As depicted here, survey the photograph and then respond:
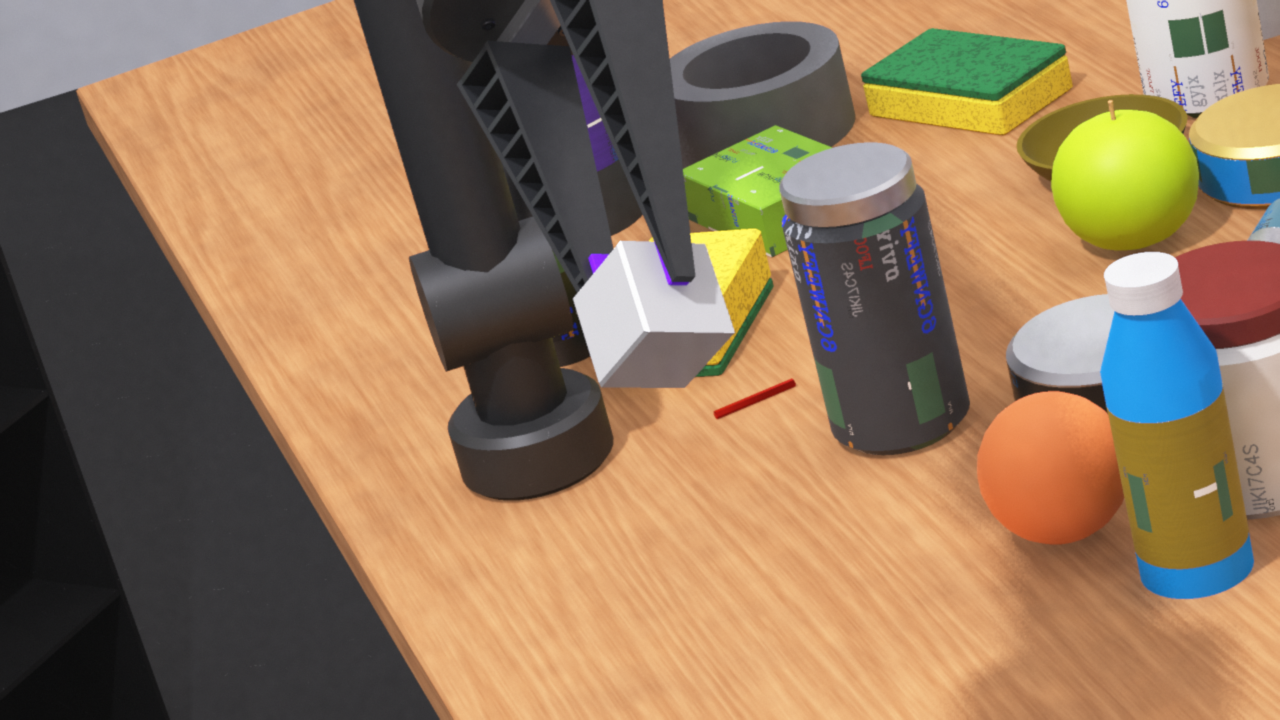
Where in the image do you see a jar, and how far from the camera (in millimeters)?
[873,298], 1514 millimeters

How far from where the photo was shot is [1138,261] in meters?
1.352

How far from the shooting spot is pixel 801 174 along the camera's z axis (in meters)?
1.530

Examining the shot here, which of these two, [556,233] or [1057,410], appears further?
[1057,410]

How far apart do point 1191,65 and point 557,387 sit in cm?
42.5

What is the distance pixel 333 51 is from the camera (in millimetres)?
2239

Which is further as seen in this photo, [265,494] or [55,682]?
[265,494]

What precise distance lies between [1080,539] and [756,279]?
0.336 m

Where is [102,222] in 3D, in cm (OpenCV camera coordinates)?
(-70.6, -18.1, 433.9)

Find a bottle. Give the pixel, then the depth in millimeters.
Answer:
(1172, 435), 1352 millimeters

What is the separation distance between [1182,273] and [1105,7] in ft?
1.911

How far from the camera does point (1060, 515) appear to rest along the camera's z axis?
1417 millimetres

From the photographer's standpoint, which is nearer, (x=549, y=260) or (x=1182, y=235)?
(x=549, y=260)

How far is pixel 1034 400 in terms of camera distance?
4.700ft

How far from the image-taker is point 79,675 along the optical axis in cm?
305.1

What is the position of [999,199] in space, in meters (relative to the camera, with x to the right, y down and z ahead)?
(0.194, -0.087, 1.781)

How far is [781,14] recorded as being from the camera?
210.2 cm

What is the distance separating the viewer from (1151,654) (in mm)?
1358

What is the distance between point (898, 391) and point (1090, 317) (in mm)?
101
